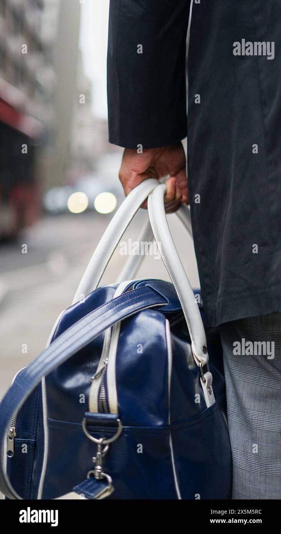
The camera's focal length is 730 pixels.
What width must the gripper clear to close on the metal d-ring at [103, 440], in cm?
roughly 4cm
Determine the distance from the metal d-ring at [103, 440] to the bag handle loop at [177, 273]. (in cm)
roughly 24cm
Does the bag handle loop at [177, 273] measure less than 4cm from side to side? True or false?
true
